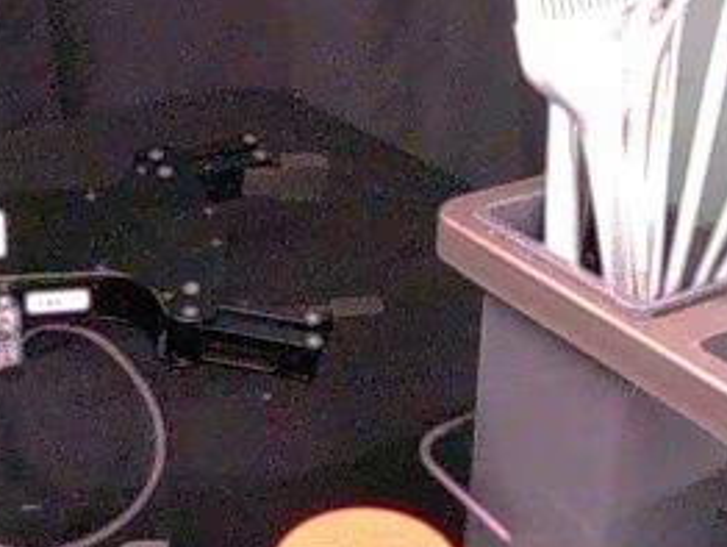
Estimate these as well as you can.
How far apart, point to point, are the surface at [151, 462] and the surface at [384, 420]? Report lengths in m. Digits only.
0.103
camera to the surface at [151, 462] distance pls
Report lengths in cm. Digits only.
45.6
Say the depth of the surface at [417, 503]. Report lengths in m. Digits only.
0.443
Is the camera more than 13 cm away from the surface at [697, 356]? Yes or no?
Yes
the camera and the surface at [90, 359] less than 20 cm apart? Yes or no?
No
